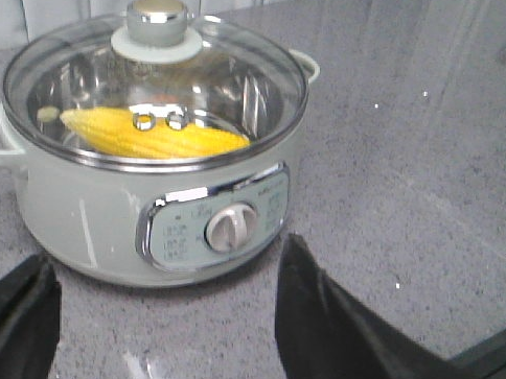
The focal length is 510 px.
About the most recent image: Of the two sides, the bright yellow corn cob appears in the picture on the left.
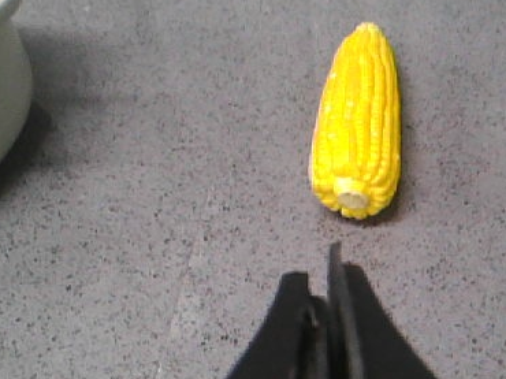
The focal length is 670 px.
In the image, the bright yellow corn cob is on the right.
